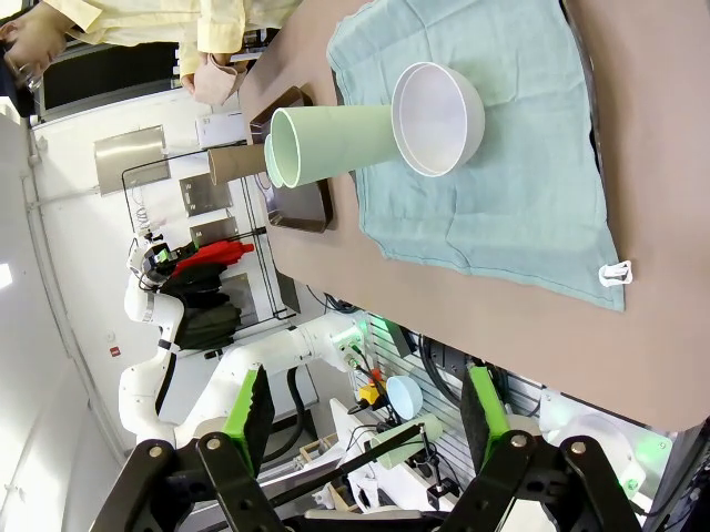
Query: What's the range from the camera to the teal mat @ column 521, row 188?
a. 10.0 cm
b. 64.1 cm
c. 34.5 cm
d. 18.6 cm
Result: c
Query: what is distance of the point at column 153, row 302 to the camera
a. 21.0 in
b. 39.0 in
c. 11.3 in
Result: b
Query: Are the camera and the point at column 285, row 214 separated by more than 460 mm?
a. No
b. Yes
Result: b
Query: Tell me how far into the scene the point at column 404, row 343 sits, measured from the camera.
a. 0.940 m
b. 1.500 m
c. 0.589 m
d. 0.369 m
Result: a
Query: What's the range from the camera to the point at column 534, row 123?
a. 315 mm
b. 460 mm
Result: a
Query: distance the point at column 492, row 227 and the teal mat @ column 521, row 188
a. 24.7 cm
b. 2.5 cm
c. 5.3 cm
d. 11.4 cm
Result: c
